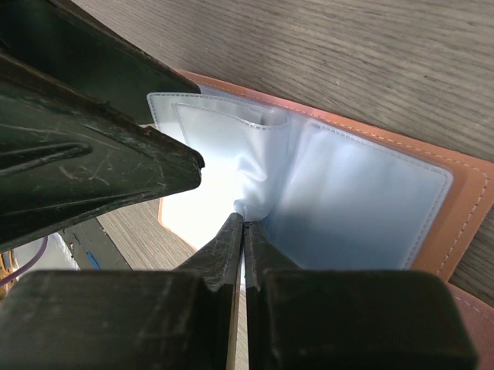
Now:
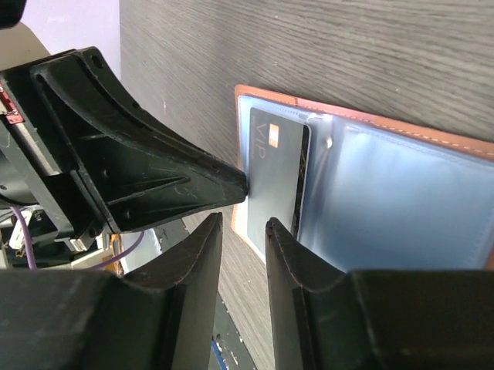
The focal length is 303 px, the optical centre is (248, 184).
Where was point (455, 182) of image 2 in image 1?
[394, 167]
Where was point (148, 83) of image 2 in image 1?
hidden
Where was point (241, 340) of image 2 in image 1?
hidden
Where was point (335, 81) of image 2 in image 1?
[274, 71]
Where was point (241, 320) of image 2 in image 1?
hidden
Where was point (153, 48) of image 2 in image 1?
hidden
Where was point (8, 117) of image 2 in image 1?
out of view
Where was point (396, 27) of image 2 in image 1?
[334, 21]
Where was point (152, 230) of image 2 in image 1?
[58, 234]
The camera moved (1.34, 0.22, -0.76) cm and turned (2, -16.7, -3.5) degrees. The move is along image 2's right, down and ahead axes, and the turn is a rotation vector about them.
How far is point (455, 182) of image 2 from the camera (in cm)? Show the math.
In image 1: (394, 167)
Lens distortion: small
Without the rotation = (394, 167) rotated by (-2, 16.7, 3.5) degrees = (525, 189)
Shift in x = 525 - 455 = 70 px
Pixels from centre = 525 - 248 = 277 px
Depth = (focal length * move right - pixels from centre * move ahead) / shift = (303 * 1.34 - 277 * (-0.76)) / 70 = (406.02 - (-210.52)) / 70 = 616.54 / 70 = 8.8 cm
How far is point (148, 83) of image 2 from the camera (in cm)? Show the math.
In image 1: hidden, so can't triangulate
Depth by eye ≈ 41.4 cm
